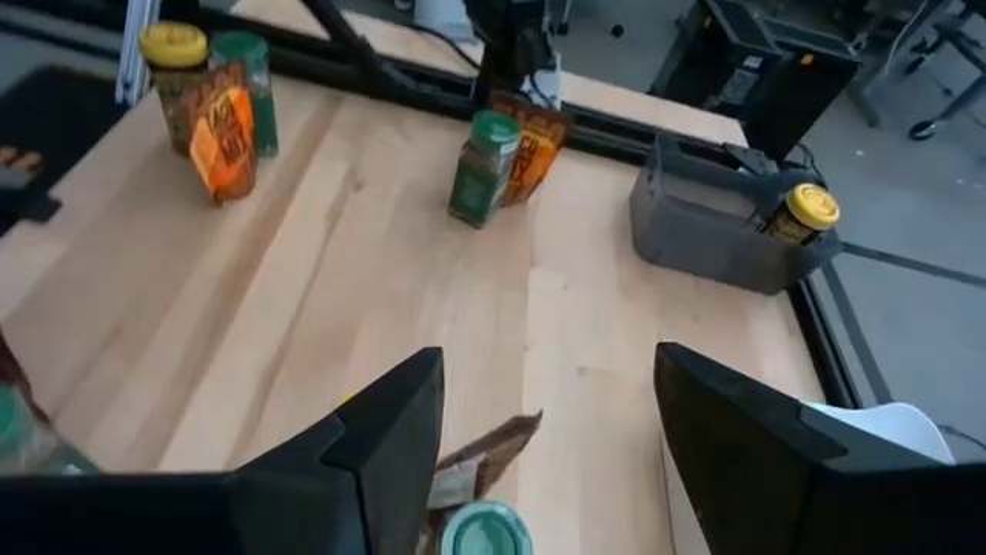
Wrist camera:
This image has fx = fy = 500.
With the gripper as reference, the green-lidded jar seen at (487, 154) sits to the left.
The along-axis distance from the fingertips to the green-lidded jar seen at (487, 154) works out to 354 millimeters.
